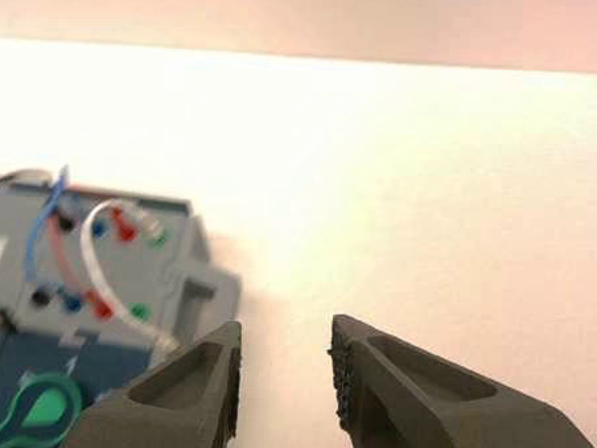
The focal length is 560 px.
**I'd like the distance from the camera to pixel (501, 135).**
around 533 mm

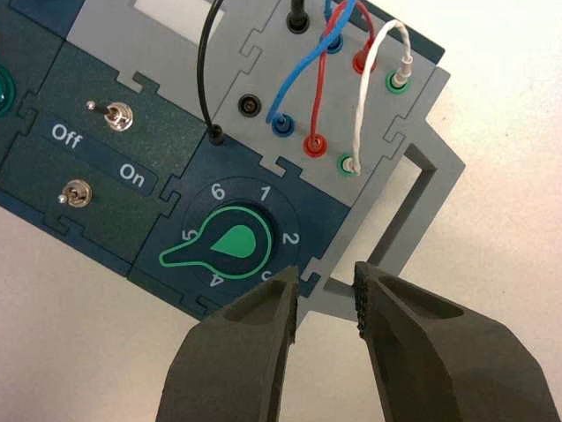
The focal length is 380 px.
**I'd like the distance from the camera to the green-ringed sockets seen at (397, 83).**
around 211 mm

